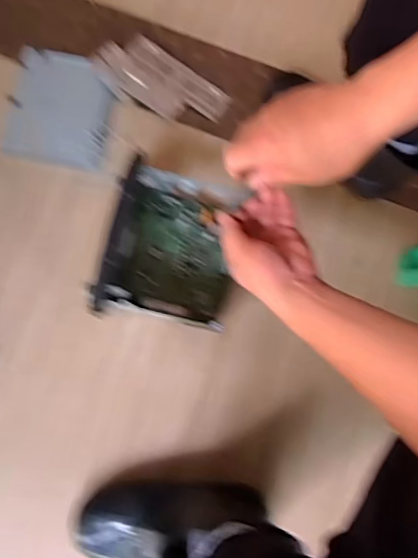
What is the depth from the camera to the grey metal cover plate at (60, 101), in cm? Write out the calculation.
Edge pixels: (74, 55), (49, 163)
True span across the view ≈ 17.2 cm
Apparent span = sqrt((74 - 49)^2 + (163 - 55)^2) = 111 px
Focal length ≈ 470 px
Distance = focal length * true span / apparent span = 470 * 17.2 / 111 = 72.8 cm
